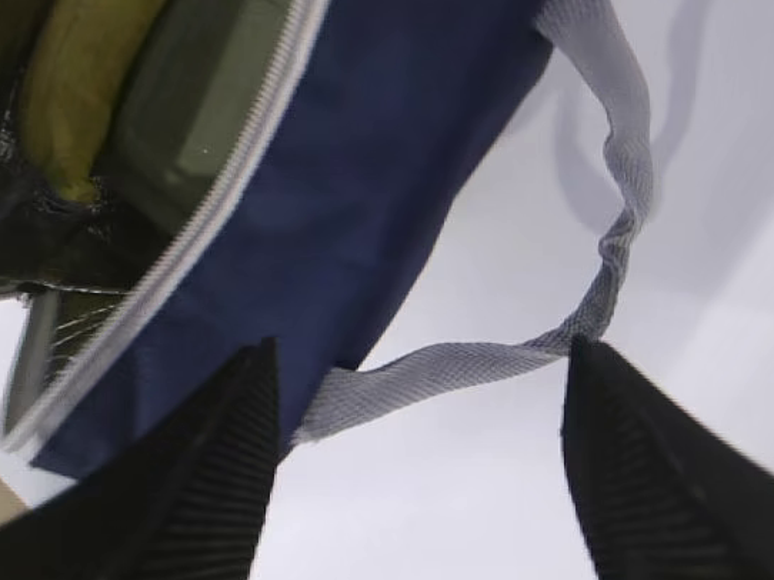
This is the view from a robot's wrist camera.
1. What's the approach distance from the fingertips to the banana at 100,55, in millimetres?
184
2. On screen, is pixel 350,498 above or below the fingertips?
below
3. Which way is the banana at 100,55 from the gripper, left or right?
left
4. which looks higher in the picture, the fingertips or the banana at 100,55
the banana at 100,55
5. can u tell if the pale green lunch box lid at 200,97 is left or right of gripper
left
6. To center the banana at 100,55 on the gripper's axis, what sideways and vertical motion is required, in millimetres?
120 to the left / 26 up
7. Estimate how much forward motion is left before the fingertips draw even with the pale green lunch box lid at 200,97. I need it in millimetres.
193
